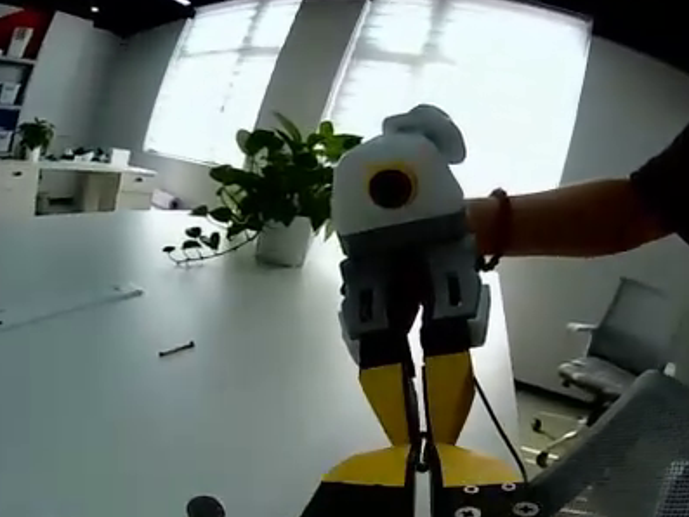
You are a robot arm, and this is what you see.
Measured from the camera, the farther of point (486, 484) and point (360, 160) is point (360, 160).
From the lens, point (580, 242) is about 0.303 m away.
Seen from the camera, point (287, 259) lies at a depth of 0.881 m.
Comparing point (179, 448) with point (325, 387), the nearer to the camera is point (179, 448).
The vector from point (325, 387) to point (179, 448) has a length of 0.192 m.
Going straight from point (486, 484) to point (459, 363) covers 0.076 m.
